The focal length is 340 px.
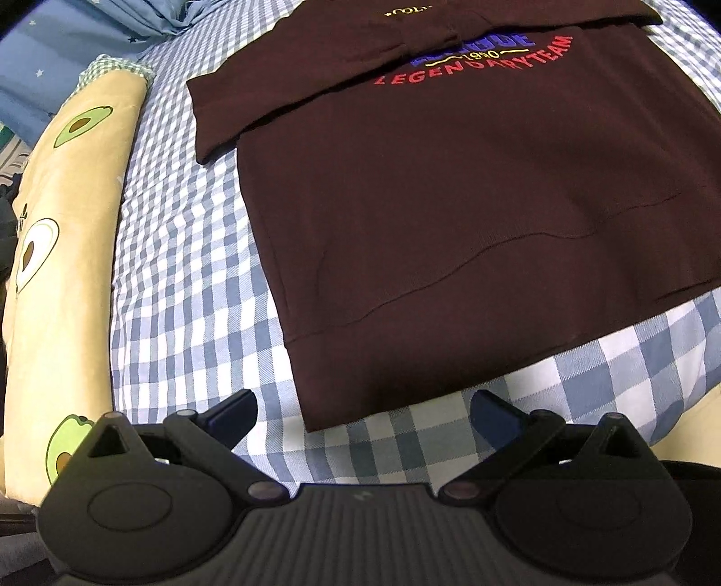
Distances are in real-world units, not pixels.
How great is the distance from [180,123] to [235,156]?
0.223 meters

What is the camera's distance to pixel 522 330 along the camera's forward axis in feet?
0.590

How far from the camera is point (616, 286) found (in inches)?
6.49

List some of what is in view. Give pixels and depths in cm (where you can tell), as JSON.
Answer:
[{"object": "avocado pillow", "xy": [58, 253]}, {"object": "checked sheet", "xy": [189, 253], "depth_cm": 31.5}, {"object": "maroon hoodie", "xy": [450, 203], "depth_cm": 21.0}]

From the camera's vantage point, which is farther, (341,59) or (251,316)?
(341,59)

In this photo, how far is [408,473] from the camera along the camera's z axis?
18.8cm

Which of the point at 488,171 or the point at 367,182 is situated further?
the point at 367,182

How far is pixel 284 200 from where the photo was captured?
0.267 m

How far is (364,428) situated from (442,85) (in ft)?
0.935

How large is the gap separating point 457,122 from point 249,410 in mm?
243

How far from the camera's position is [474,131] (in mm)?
217

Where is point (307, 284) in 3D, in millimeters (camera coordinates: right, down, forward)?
(-40, -19, 230)

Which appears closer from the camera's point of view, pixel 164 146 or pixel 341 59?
pixel 341 59

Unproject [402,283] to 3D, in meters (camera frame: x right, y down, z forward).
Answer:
(0.023, -0.018, 0.206)

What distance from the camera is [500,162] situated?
203 mm

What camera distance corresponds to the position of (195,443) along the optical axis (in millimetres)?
77

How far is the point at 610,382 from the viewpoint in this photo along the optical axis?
157 mm

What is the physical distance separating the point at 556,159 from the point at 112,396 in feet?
1.639
